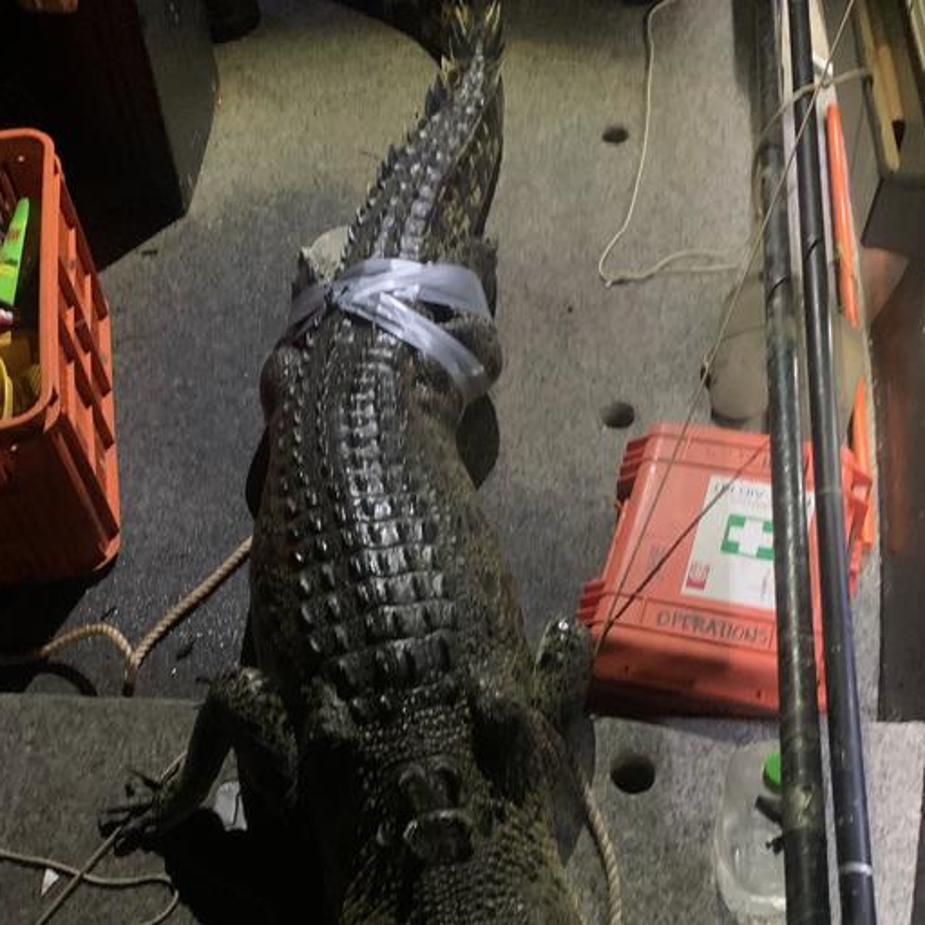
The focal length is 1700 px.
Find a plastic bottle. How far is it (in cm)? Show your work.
Position in the image: (752, 837)
Edges: (752, 744), (752, 922)
Size in the image = 922 - 744 = 178 px
Actual size ≈ 19.0 cm
Distance from the camera = focal length * actual size / size in the image = 1700 * 19.0 / 178 = 181.5 cm
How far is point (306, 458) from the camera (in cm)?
185.5
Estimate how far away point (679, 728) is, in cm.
191.9
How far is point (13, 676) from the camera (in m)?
2.04
